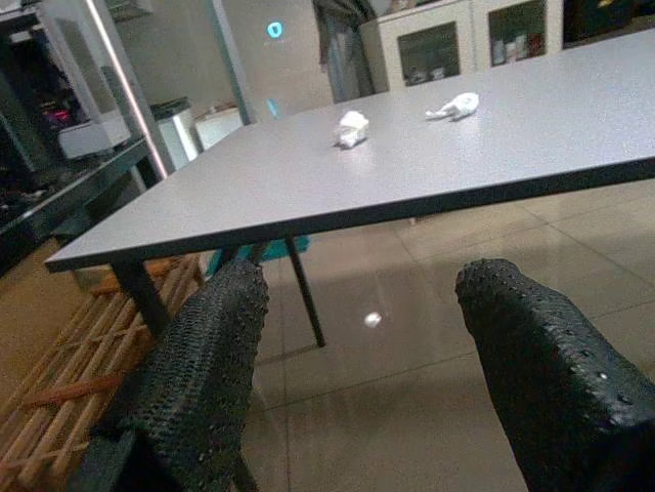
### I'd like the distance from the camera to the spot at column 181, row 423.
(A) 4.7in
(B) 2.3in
(B) 2.3in

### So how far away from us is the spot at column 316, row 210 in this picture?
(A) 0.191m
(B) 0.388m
(B) 0.388m

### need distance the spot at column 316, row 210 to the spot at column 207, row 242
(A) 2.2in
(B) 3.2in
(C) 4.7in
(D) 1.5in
(C) 4.7in

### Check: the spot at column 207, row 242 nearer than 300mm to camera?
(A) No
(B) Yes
(A) No

